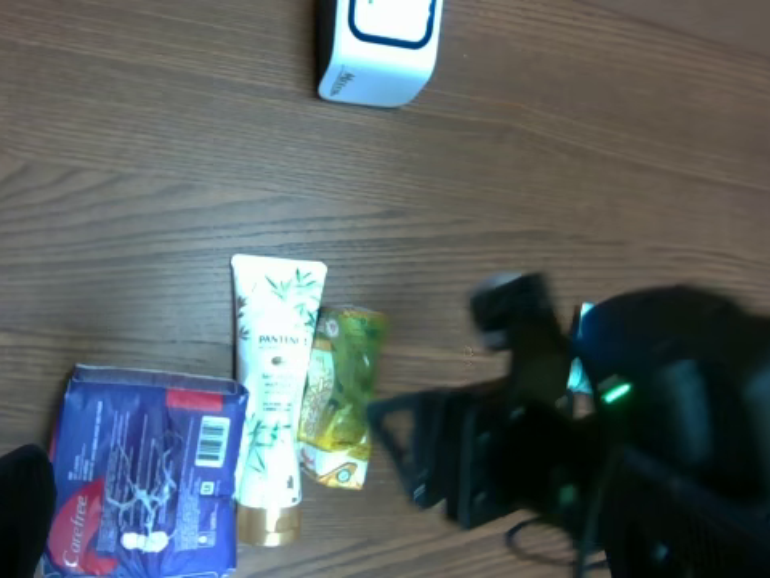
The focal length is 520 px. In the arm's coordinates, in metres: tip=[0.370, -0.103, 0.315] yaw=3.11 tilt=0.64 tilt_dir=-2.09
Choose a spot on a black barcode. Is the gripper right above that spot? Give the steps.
Black barcode: pixel (210, 451)
Spot straight below the gripper: (181, 377)
Offset right in the image ≈ 0.020 m
Offset up in the image ≈ -0.048 m
Image right, in the arm's axes = (cos(yaw), sin(yaw)) = (cos(3.11), sin(3.11)) = (-1.000, 0.032)
Image up, in the arm's axes = (-sin(yaw), cos(yaw)) = (-0.032, -1.000)
Move = offset right * image right + offset up * image up = 0.020 * (-1.000, 0.032) + (-0.048) * (-0.032, -1.000) = (-0.018, 0.049) m
Goal = tip + move = (0.370, -0.103) + (-0.018, 0.049) = (0.352, -0.054) m
Distance to move = sqrt((-0.018)^2 + 0.049^2) = 0.052 m
Lined up (within 0.02 m)? 0.052 >= 0.02, so no
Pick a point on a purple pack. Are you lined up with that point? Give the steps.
Purple pack: pixel (146, 440)
Spot straight below the gripper: (181, 377)
Offset right in the image ≈ -0.022 m
Offset up in the image ≈ -0.039 m
Image right, in the arm's axes = (cos(yaw), sin(yaw)) = (cos(3.11), sin(3.11)) = (-1.000, 0.032)
Image up, in the arm's axes = (-sin(yaw), cos(yaw)) = (-0.032, -1.000)
Move = offset right * image right + offset up * image up = -0.022 * (-1.000, 0.032) + (-0.039) * (-0.032, -1.000) = (0.023, 0.038) m
Goal = tip + move = (0.370, -0.103) + (0.023, 0.038) = (0.393, -0.065) m
Distance to move = sqrt(0.023^2 + 0.038^2) = 0.044 m
Lined up (within 0.02 m)? 0.044 >= 0.02, so no
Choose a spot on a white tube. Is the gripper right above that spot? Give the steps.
White tube: pixel (278, 283)
Spot straight below the gripper: (181, 377)
Offset right in the image ≈ 0.075 m
Offset up in the image ≈ 0.071 m
Image right, in the arm's axes = (cos(yaw), sin(yaw)) = (cos(3.11), sin(3.11)) = (-1.000, 0.032)
Image up, in the arm's axes = (-sin(yaw), cos(yaw)) = (-0.032, -1.000)
Move = offset right * image right + offset up * image up = 0.075 * (-1.000, 0.032) + 0.071 * (-0.032, -1.000) = (-0.077, -0.069) m
Goal = tip + move = (0.370, -0.103) + (-0.077, -0.069) = (0.293, -0.172) m
Distance to move = sqrt((-0.077)^2 + (-0.069)^2) = 0.103 m
Lined up (within 0.02 m)? 0.103 >= 0.02, so no
